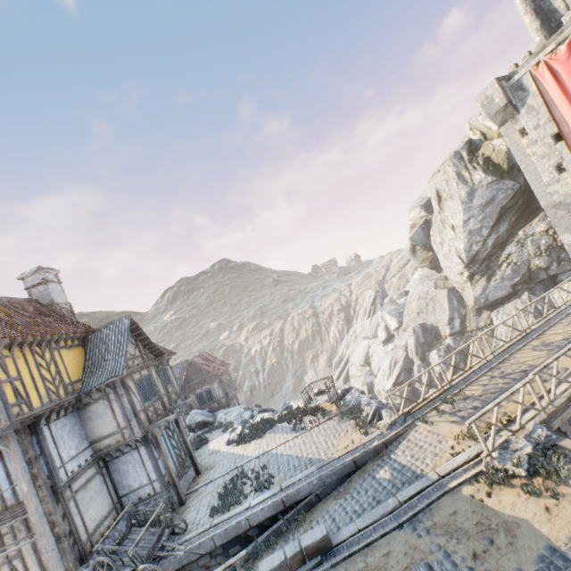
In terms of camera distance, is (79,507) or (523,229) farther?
(523,229)

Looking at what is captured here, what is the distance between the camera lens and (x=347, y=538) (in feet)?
25.9

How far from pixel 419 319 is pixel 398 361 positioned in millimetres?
5722

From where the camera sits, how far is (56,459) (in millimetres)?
11508

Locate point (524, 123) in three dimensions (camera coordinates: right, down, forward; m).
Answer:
(16.21, -11.00, 19.39)

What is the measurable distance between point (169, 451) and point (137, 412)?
327cm

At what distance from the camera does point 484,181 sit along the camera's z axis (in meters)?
23.9

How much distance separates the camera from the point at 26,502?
1009 centimetres

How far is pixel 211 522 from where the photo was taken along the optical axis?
1129cm

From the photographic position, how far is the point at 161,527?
11.2 m

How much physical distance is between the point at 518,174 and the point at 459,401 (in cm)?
2024

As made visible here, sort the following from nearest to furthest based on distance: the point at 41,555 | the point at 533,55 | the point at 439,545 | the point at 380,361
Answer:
the point at 439,545 → the point at 41,555 → the point at 533,55 → the point at 380,361

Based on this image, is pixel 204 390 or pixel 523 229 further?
pixel 204 390

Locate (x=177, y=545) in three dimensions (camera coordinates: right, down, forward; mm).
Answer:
(-4028, 9664, 10609)

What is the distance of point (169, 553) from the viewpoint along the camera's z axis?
10414 mm

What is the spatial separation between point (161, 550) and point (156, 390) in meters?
7.54

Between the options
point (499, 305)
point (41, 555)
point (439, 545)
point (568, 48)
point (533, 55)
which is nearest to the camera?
point (439, 545)

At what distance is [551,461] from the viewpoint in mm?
7250

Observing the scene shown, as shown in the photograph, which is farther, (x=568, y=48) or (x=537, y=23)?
(x=537, y=23)

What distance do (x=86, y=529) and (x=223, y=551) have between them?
5640 millimetres

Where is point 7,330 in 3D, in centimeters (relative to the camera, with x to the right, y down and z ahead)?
(-1081, 175, 1110)

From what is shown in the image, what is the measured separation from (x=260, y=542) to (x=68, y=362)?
37.8ft

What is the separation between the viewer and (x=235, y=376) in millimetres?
60562
